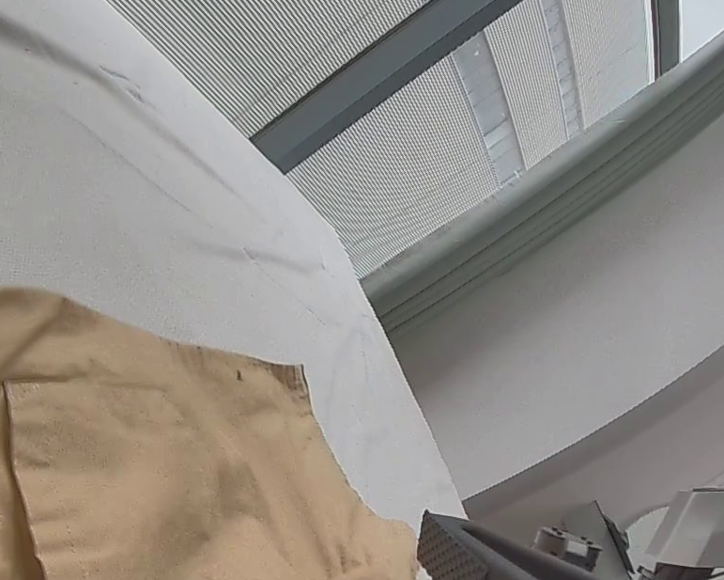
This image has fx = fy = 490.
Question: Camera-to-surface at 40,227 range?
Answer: Approximately 0.27 metres.

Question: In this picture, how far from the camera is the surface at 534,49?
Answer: It's about 1.56 metres away.

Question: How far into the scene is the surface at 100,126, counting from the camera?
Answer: The surface at 100,126 sits about 0.43 metres away.

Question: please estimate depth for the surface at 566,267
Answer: 2.15 metres or so.

